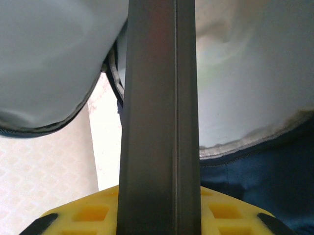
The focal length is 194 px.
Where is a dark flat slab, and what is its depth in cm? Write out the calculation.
Position in the image: (157, 98)
Opposite edges: (122, 117), (197, 117)
Apparent size = 197 - 122 = 75 px
True size ≈ 2.6 cm
Distance from the camera = focal length · true size / apparent size = 194 · 2.6 / 75 = 6.7 cm
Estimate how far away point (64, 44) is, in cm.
16.0
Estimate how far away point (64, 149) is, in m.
0.752
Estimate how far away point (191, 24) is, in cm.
7.5
